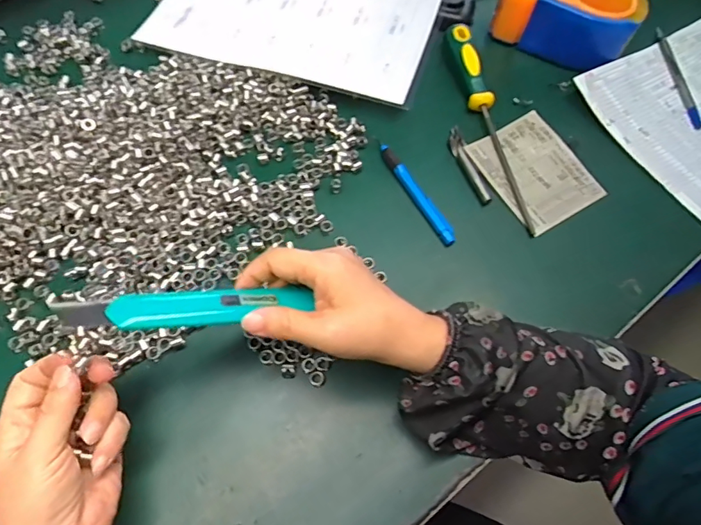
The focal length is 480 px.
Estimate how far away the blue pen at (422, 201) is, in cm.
43.4
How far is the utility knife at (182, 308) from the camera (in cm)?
28.6
